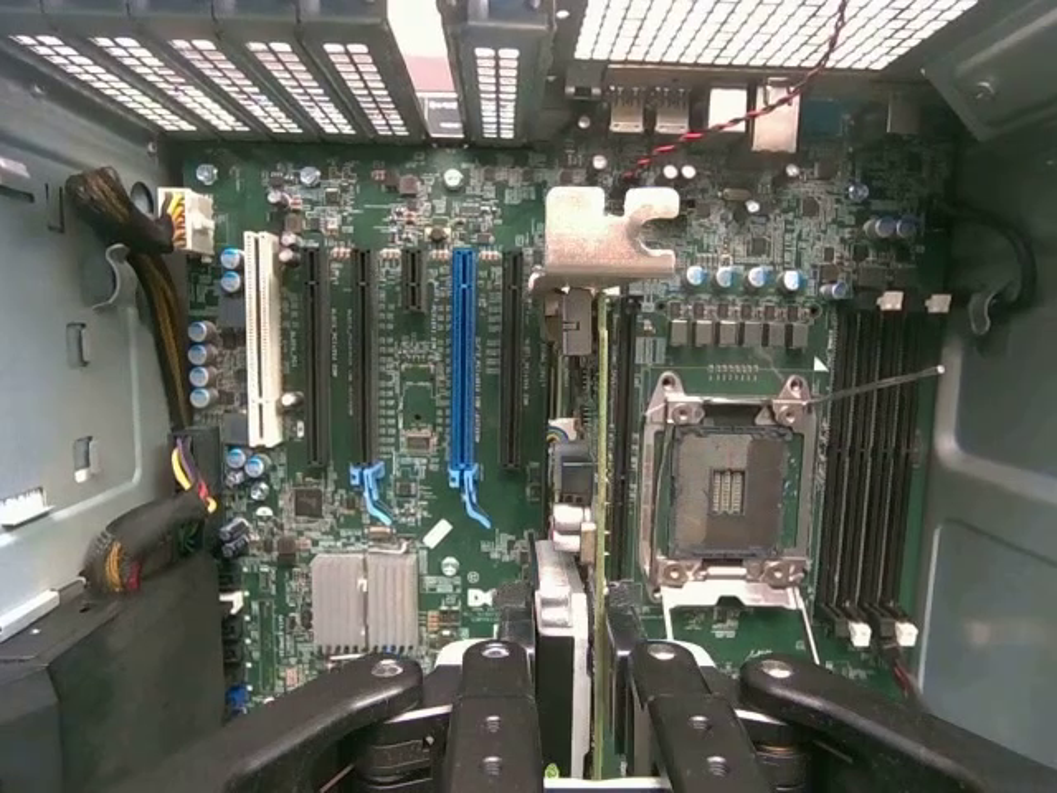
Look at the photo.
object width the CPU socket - 0.08 m.
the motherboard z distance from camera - 0.28 m.
